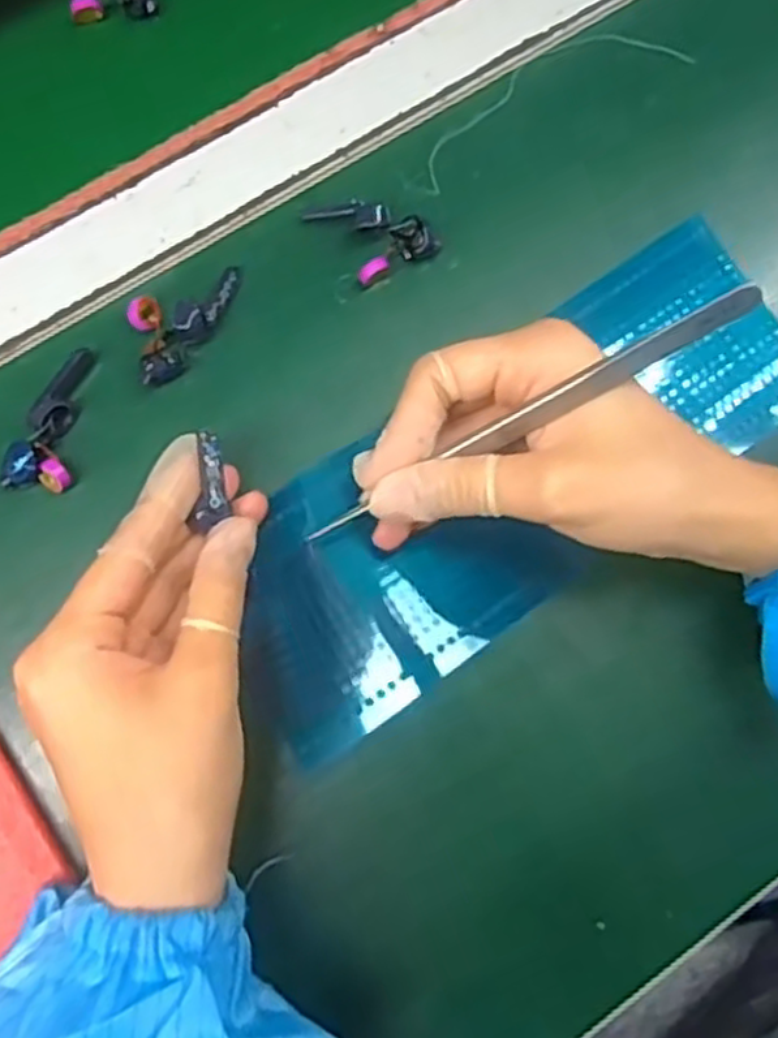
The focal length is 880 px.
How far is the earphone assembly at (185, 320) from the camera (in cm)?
32.8
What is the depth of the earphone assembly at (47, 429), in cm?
31.9
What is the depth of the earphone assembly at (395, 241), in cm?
34.0
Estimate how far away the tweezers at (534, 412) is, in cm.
26.7
